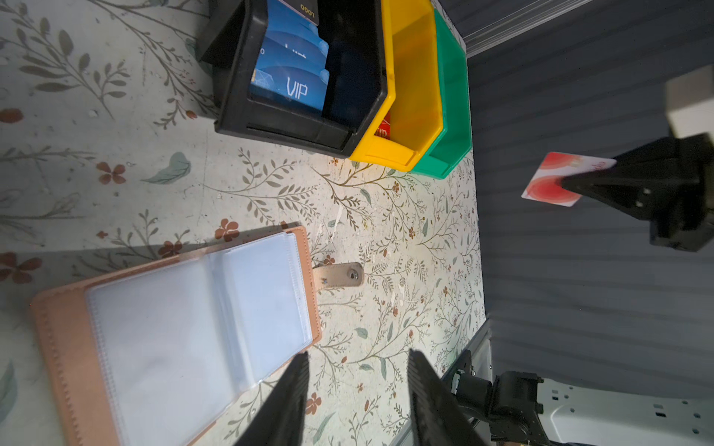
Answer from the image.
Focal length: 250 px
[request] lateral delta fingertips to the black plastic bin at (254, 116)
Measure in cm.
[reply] left 6.5
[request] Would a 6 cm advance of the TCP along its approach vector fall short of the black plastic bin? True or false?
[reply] true
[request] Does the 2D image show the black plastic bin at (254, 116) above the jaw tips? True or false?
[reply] true
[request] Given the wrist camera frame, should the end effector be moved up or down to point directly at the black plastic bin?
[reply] up
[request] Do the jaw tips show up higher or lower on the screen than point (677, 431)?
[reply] higher
